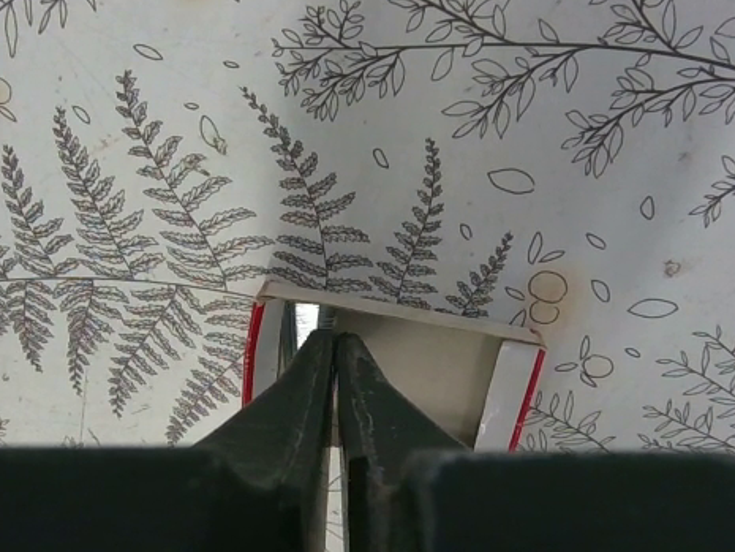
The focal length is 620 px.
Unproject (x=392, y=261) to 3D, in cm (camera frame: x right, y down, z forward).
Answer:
(0.6, -0.3, 14.8)

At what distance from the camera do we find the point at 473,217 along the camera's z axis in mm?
143

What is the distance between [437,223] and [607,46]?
5.1 cm

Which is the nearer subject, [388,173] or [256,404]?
[256,404]

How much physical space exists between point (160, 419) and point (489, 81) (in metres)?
0.12

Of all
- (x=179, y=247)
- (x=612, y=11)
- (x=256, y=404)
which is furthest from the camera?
(x=179, y=247)

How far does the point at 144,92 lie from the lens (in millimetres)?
140

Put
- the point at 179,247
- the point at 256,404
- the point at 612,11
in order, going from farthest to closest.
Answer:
the point at 179,247
the point at 612,11
the point at 256,404

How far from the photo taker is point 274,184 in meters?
0.14

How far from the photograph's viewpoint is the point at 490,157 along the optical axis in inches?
5.45

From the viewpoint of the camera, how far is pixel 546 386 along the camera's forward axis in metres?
0.16

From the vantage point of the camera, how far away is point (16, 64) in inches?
5.52

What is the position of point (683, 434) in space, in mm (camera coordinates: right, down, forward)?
(78, 39, 157)

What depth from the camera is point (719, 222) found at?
0.14 metres

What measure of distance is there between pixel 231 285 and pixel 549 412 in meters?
0.09

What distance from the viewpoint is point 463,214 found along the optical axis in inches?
5.64

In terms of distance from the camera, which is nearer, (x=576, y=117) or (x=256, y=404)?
(x=256, y=404)

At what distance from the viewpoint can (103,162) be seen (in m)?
0.15

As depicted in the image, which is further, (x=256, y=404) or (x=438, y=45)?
(x=438, y=45)

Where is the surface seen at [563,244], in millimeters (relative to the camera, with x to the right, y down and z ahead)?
(45, -7, 143)

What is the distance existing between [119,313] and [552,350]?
111 mm

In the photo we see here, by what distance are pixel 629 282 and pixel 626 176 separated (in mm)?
25
